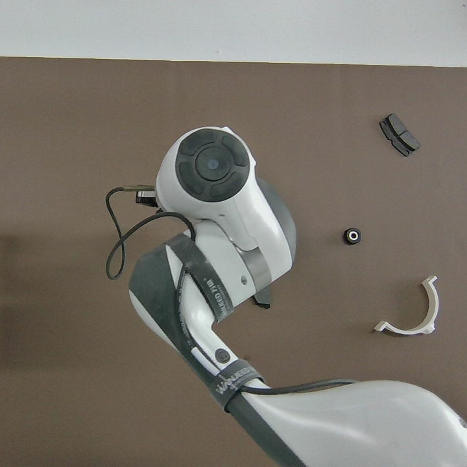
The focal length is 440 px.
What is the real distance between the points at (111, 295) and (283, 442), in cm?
53.8
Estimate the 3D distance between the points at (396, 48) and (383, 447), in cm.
88.1
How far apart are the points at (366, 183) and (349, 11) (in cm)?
38.6
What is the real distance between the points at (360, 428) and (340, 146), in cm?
67.4
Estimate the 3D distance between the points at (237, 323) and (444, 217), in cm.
46.7
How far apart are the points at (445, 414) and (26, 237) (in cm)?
74.2
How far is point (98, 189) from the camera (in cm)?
89.1
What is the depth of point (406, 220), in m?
0.889
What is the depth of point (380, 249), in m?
0.886
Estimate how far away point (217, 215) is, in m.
0.421
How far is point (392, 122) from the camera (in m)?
0.905
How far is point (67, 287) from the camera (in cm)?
86.1
